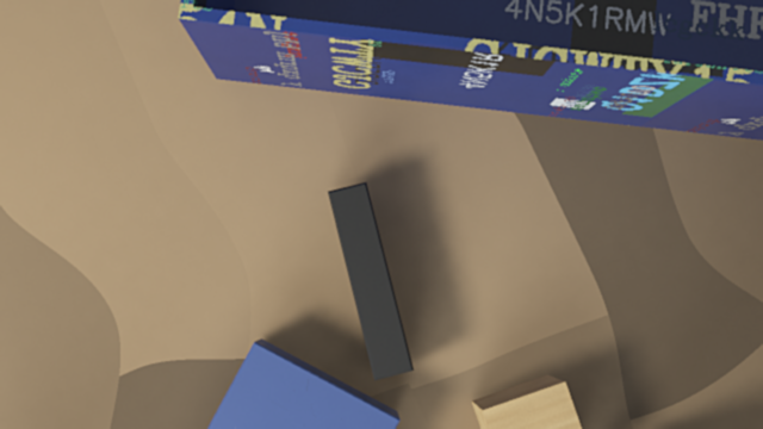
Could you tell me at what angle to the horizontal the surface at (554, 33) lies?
approximately 0 deg

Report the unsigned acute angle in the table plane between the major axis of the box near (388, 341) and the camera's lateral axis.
approximately 76 deg

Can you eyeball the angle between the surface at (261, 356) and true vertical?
approximately 90 deg

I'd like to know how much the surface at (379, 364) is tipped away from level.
approximately 1 deg

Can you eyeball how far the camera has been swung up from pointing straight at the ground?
approximately 5 deg

